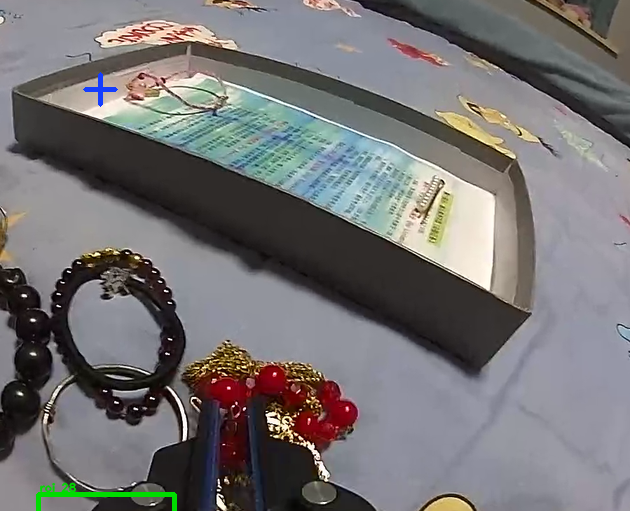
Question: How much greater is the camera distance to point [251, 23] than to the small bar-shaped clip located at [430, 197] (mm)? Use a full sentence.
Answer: In this image, point [251, 23] is behind the small bar-shaped clip located at [430, 197] by roughly 304 mm.

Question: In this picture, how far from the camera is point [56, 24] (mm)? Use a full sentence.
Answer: Point [56, 24] is at a depth of 425 mm.

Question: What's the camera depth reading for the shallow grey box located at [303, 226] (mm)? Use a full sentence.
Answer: The depth of the shallow grey box located at [303, 226] is 172 mm.

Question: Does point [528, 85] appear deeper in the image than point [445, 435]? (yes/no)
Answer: Yes

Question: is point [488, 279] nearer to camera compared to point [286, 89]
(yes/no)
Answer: Yes

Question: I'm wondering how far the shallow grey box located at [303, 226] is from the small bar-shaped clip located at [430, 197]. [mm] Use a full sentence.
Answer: The vector from the small bar-shaped clip located at [430, 197] to the shallow grey box located at [303, 226] has a length of 139 mm.

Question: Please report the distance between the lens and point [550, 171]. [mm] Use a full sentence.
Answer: From the lens, point [550, 171] is about 439 mm away.

